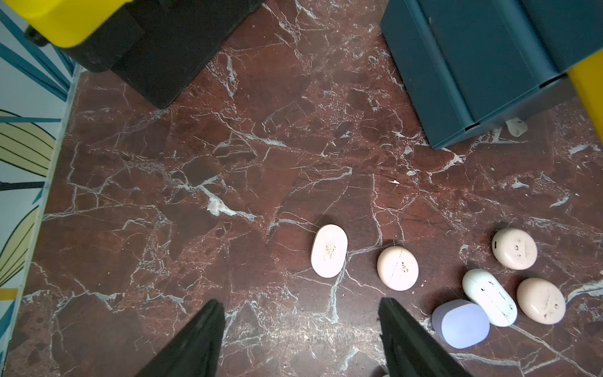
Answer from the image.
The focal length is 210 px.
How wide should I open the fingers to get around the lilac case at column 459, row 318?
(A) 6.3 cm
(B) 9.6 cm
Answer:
A
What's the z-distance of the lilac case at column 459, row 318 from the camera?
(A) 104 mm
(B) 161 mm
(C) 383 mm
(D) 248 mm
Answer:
D
